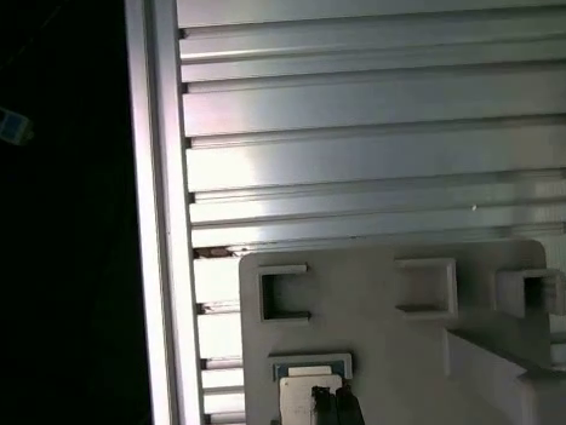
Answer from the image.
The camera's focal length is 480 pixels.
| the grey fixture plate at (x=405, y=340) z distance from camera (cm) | 32.7 |
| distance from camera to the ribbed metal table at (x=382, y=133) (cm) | 34.7 |
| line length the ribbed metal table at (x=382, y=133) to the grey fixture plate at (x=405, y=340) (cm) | 14.8 |
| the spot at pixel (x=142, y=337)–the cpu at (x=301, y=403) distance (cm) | 93.3 |
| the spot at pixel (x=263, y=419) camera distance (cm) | 32.7 |
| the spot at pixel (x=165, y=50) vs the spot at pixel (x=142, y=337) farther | spot at pixel (x=142, y=337) |
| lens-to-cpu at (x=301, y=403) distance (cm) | 31.3 |
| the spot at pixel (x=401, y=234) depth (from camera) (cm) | 34.2 |
